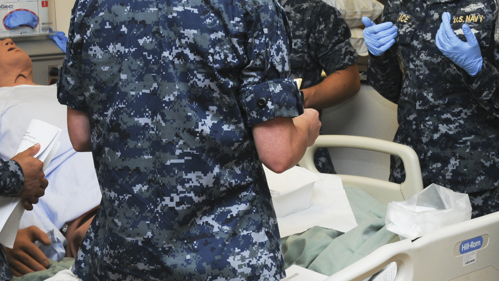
how far the green blanket at column 338, row 243 from the plastic bag on bed at column 428, row 211
I need it in meters. Format: JSON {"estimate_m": 0.25}
